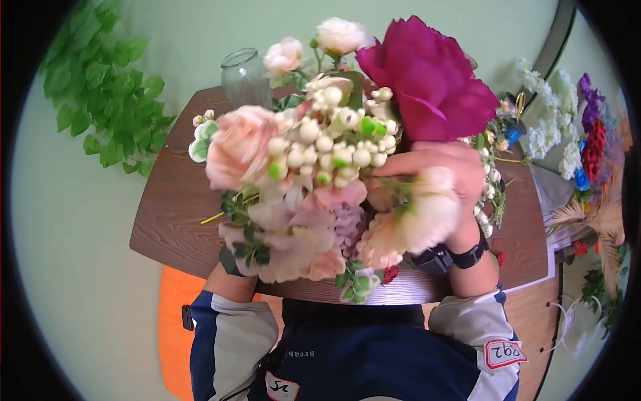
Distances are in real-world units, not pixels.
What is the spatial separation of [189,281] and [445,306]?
826 mm

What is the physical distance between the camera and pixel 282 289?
12.64 inches

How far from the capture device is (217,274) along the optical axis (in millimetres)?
280

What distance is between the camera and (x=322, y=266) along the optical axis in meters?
0.152

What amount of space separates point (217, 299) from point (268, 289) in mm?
93

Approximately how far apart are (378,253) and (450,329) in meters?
0.256

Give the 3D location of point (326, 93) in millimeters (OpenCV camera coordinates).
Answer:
(0, -55, 99)

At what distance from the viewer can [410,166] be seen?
127mm

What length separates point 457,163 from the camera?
0.117 meters

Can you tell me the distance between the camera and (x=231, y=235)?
12.8 cm

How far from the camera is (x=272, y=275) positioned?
0.142 metres

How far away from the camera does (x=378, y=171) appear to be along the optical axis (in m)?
0.143

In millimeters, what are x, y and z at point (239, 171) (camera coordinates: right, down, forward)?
(-50, -15, 109)

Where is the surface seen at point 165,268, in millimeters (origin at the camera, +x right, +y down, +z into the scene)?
(-681, 299, 628)

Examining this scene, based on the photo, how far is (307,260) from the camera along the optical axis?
0.134m
